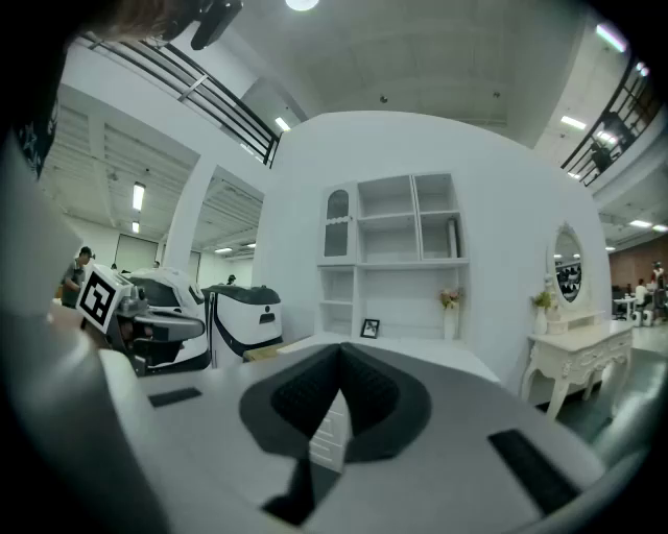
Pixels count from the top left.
1. Work out how far the arched door at pixel (x=337, y=221) is from the camera's viewpoint. In metres, please. Number only.
1.130
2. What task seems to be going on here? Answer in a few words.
Unclear; no object is visibly being handled
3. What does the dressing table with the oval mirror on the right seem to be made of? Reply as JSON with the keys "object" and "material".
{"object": "dressing table", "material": "white-painted wood"}
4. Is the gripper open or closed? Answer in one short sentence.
The gripper looks closed or nearly closed, with its finger tips meeting at the far end.
